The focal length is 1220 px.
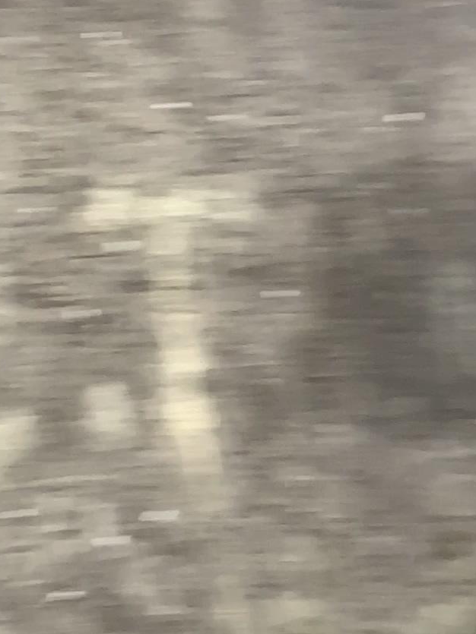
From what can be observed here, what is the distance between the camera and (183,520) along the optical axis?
308cm

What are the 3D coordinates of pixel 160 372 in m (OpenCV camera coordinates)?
(-0.19, 0.14, 3.07)

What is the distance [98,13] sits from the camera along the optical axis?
3.02m

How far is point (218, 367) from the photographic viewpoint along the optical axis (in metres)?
3.22

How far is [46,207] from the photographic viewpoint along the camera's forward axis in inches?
112

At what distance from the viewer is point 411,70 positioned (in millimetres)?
4004

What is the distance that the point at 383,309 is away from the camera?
3783 mm

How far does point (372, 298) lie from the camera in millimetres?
3745

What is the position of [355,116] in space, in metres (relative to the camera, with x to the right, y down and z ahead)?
(0.36, -0.61, 3.76)

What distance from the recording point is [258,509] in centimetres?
328

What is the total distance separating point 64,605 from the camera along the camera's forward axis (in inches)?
109
